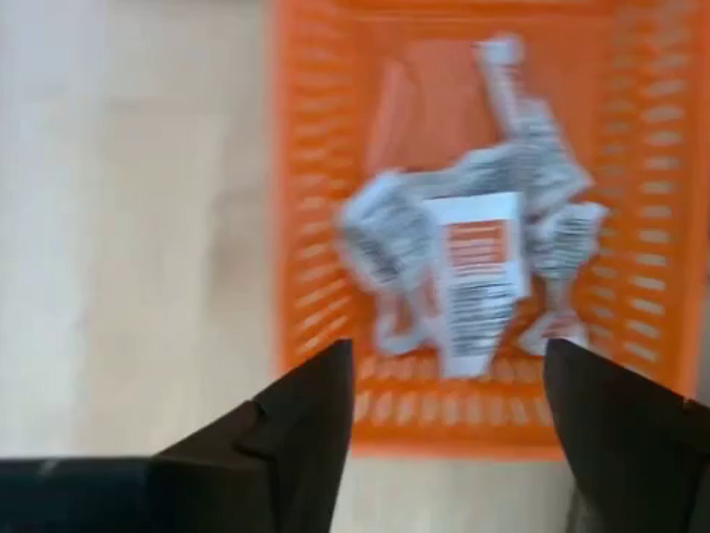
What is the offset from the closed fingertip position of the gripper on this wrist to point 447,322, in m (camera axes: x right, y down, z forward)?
(0.011, -0.001, 0.058)

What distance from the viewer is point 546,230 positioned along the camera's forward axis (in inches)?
6.25

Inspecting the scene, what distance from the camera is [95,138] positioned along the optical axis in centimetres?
18.7

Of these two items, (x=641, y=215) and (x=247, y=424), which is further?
(x=641, y=215)

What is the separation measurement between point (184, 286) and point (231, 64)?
0.084m

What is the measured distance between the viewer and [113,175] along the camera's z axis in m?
0.188

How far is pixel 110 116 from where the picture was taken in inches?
7.28

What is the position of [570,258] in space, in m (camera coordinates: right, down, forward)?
(0.075, -0.003, 0.160)

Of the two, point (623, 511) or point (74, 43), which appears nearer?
point (623, 511)

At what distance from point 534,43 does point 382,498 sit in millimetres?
181

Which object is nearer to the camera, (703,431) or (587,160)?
(703,431)

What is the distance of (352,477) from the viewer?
0.192 m

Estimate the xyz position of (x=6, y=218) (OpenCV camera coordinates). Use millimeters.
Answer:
(-131, -18, 195)

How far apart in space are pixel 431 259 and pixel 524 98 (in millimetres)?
65

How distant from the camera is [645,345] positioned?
0.432 ft

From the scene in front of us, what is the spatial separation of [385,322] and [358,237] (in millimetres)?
33

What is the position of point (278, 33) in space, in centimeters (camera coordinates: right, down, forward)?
(-1.9, -5.8, 12.2)

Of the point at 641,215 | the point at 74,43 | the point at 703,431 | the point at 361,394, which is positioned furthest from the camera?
the point at 74,43

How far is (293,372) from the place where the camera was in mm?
89

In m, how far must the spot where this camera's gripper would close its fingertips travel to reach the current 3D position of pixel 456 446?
0.040

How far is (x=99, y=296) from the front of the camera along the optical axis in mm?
195

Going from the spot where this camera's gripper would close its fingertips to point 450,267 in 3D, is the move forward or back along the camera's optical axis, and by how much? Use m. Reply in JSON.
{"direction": "forward", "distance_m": 0.053}

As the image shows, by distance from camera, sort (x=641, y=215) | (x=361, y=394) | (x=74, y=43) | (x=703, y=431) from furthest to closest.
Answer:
(x=74, y=43) → (x=361, y=394) → (x=641, y=215) → (x=703, y=431)

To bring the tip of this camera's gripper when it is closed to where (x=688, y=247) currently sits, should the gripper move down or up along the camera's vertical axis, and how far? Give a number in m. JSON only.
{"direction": "up", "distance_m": 0.025}

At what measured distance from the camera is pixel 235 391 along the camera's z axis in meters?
0.194

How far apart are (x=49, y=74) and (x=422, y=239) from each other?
14.9cm

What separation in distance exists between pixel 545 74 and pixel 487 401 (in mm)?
115
